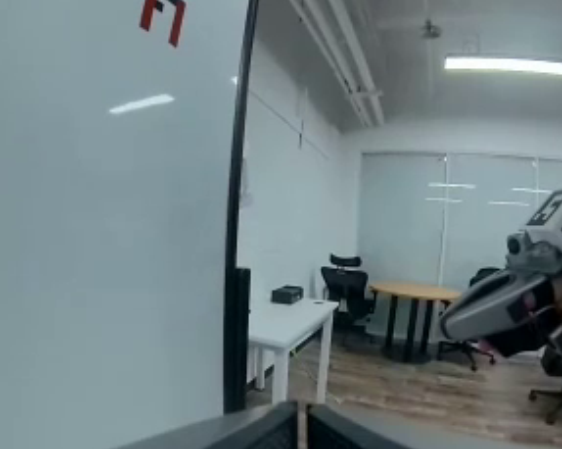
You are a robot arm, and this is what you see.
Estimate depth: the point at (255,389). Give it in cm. 211.4 cm
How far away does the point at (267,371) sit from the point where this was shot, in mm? 2274 mm
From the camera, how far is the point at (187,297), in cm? 29.0 cm
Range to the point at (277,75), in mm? 2358 mm
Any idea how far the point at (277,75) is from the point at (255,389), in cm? 255.4 cm
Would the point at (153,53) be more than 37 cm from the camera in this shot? no
